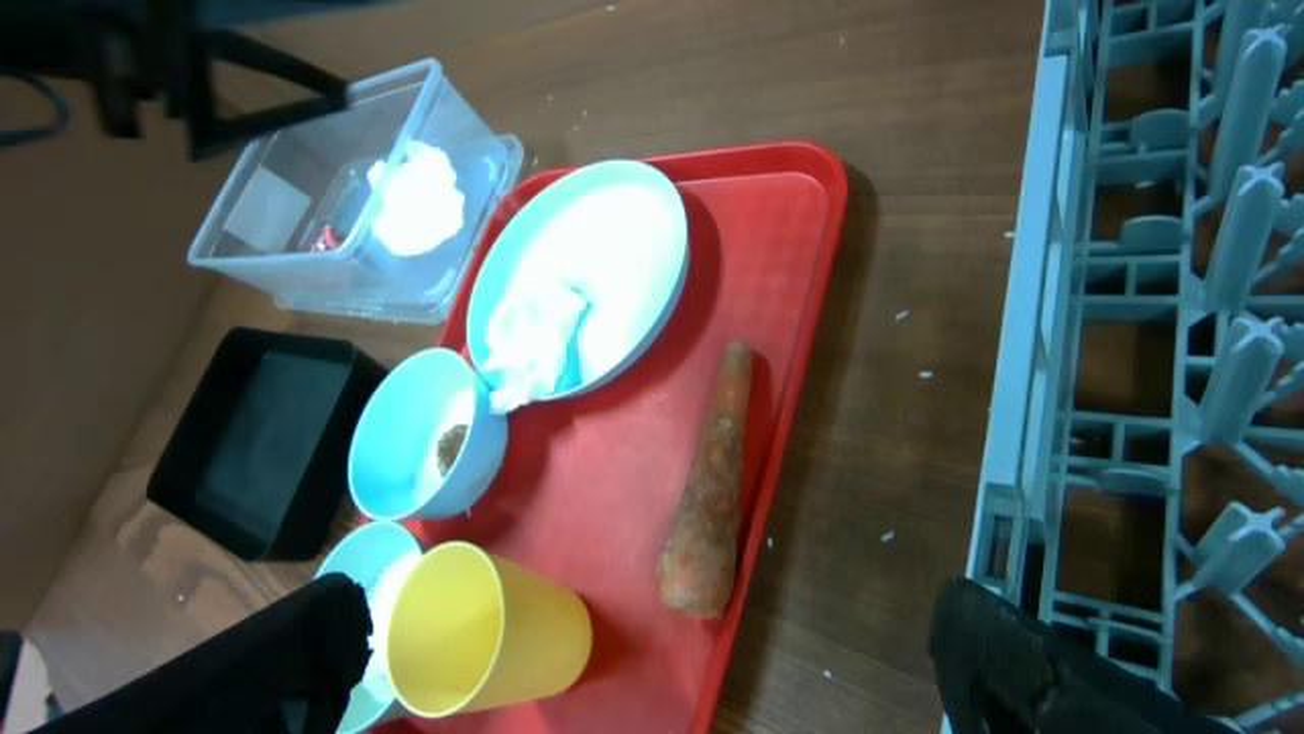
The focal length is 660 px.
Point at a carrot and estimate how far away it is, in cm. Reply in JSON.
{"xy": [699, 551], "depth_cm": 30.4}
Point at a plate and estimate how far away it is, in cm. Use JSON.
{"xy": [595, 233], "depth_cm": 48.0}
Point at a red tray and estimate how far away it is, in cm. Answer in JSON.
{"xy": [577, 506], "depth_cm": 39.2}
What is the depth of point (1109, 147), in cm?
29.4
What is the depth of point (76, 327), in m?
0.753
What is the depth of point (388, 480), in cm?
46.0
